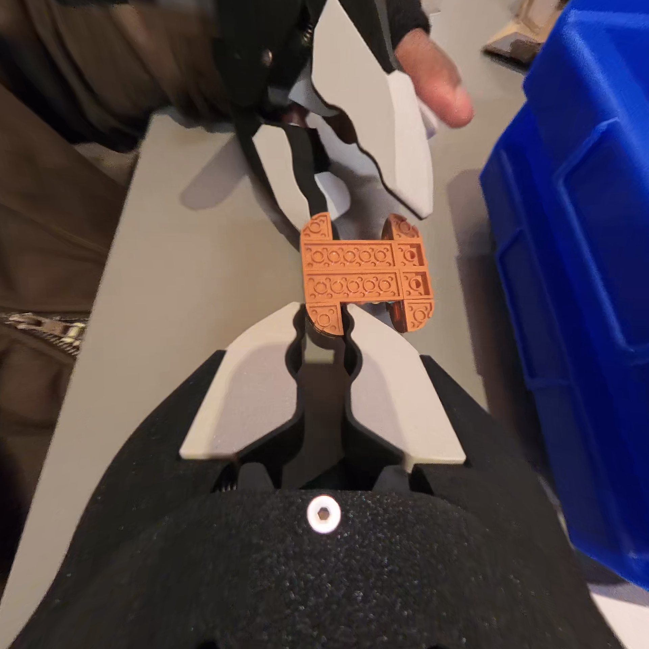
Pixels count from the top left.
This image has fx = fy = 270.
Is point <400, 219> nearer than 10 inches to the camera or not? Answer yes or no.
yes
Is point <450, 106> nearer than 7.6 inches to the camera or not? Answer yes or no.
yes
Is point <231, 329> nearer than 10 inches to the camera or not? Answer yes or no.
yes
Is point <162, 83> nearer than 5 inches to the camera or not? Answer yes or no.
no
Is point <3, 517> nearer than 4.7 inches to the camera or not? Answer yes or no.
no
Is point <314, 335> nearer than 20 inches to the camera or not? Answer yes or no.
yes
